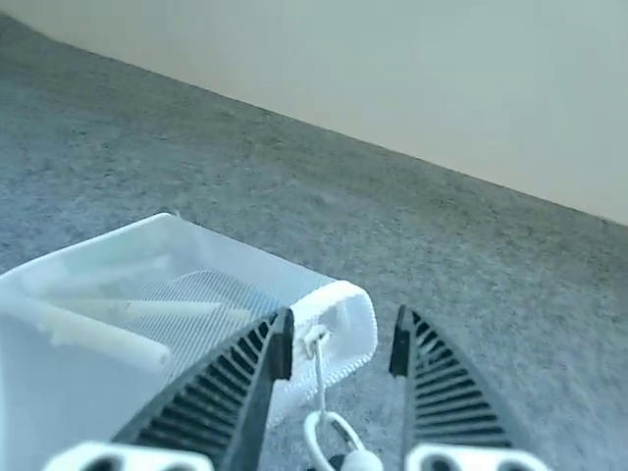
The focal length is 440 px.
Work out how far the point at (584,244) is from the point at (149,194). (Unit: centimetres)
approximately 37.2 centimetres
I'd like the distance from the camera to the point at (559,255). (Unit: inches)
approximately 14.7 inches
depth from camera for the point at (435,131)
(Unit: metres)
approximately 0.453 metres
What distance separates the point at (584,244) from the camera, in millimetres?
approximately 393 millimetres
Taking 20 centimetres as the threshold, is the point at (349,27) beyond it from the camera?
yep
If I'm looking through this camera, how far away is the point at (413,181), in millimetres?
approximately 427 millimetres
